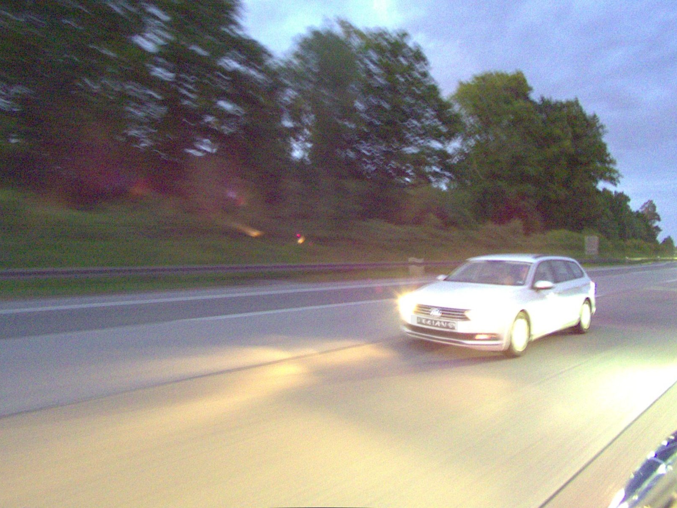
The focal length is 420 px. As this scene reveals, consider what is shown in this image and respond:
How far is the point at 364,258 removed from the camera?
2822 cm

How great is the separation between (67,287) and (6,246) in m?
4.64

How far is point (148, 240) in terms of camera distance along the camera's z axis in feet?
65.2

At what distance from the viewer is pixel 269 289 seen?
16.1m

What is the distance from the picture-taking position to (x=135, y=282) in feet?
56.2

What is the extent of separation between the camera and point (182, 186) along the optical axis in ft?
94.7

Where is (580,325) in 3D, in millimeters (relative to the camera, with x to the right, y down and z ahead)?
(4558, 1304, 8111)

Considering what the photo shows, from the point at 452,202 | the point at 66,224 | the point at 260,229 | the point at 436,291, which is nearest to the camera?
the point at 436,291

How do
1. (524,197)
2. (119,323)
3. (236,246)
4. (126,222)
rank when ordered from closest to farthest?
(119,323), (126,222), (236,246), (524,197)

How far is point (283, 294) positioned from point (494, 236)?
35.4m

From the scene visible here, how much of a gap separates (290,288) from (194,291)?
369 cm

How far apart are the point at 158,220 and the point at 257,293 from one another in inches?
350

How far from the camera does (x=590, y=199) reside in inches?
2903

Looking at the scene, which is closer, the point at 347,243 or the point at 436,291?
the point at 436,291

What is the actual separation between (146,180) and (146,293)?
1840 centimetres

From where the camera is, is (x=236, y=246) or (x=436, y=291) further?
(x=236, y=246)

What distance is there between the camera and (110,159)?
27.5m

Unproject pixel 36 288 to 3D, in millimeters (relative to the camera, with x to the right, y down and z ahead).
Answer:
(-9423, 1043, 12754)

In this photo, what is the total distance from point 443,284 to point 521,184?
60014 mm

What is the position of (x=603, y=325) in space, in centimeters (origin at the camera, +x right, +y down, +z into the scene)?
(530, 139, 864)

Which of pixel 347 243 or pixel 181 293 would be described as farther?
pixel 347 243

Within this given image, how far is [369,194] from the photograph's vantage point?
48.8 metres

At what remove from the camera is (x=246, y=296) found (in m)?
13.6
